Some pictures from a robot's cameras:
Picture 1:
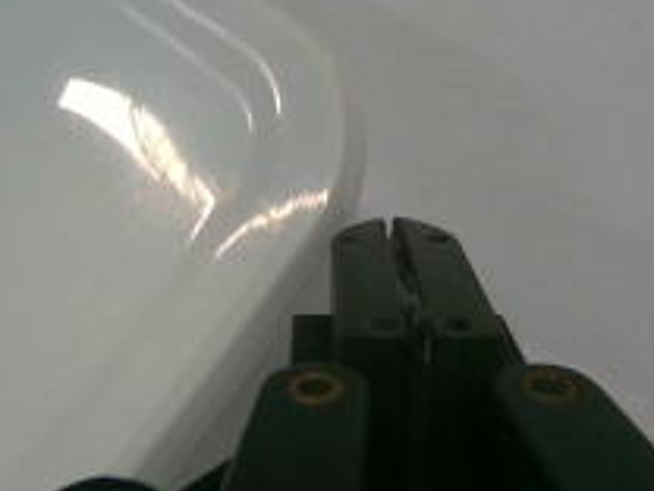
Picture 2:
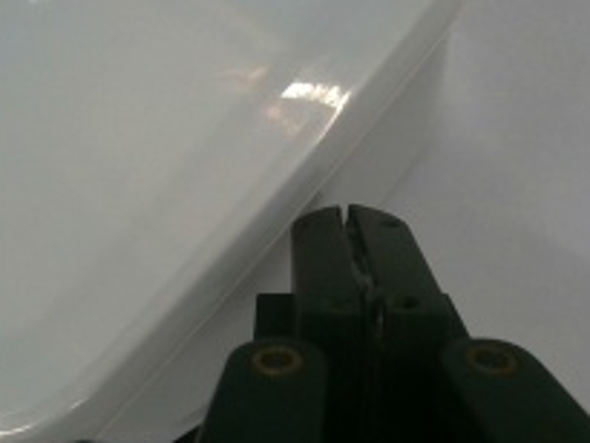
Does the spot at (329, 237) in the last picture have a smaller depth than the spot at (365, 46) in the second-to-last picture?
yep
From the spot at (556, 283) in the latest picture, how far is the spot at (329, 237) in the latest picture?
approximately 59 millimeters
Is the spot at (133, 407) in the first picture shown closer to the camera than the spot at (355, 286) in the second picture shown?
nope
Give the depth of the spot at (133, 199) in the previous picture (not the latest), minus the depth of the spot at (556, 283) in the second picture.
43 millimeters
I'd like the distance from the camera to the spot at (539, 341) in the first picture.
approximately 150 millimeters
